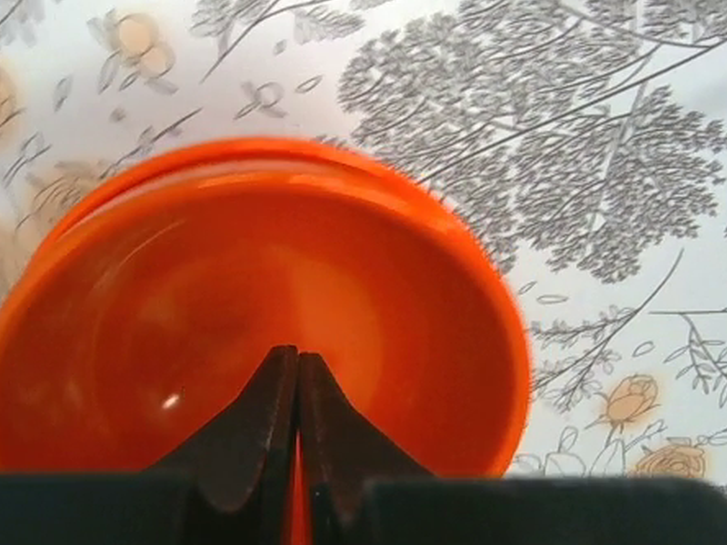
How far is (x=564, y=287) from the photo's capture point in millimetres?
205

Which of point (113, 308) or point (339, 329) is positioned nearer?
point (113, 308)

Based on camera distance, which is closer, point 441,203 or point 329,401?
point 329,401

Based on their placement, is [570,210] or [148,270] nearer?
[148,270]

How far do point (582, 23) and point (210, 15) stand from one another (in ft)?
0.315

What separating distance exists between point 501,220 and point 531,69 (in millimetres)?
42

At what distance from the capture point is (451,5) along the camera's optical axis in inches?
6.57

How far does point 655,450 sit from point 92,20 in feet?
0.751

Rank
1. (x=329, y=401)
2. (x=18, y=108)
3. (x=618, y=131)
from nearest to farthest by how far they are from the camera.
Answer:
(x=329, y=401), (x=18, y=108), (x=618, y=131)

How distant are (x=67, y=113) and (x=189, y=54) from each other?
0.036 meters

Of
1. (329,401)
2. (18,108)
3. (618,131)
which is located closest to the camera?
(329,401)

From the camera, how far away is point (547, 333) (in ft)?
0.692

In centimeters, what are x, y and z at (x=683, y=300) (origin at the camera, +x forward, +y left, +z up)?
(21.3, -10.1, -0.9)

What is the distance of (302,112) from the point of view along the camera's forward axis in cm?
17.2

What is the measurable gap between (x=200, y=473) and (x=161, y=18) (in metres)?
0.124

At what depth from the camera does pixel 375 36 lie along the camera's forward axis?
0.549ft

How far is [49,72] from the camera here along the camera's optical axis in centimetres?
15.9

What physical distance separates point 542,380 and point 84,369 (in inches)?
5.68

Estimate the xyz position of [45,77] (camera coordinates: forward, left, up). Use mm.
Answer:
(159, 82, 50)

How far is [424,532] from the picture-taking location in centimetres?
3.2

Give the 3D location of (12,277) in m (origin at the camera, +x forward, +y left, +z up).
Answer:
(0.179, 0.103, -0.001)

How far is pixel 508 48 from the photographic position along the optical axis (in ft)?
0.569

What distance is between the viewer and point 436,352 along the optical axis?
0.173m
